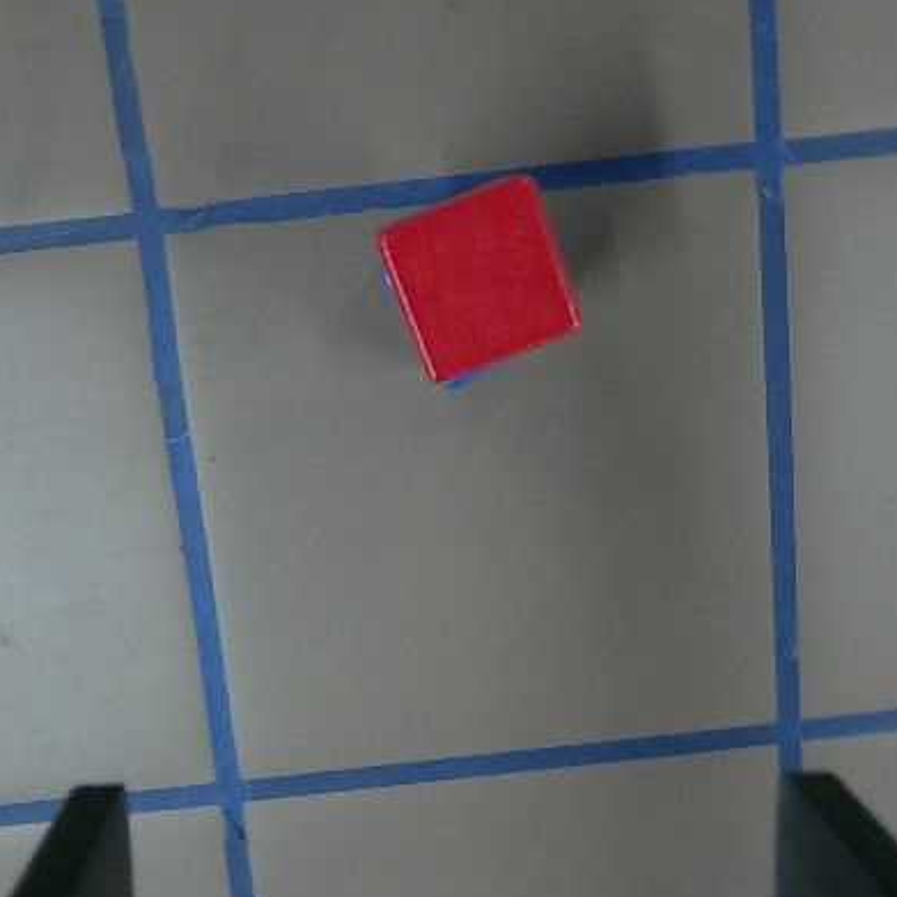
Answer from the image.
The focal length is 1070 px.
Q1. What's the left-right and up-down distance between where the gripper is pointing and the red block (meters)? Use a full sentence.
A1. Pointing the fingers straight at the red block calls for a shift of 0.021 metres to the right and 0.080 metres up.

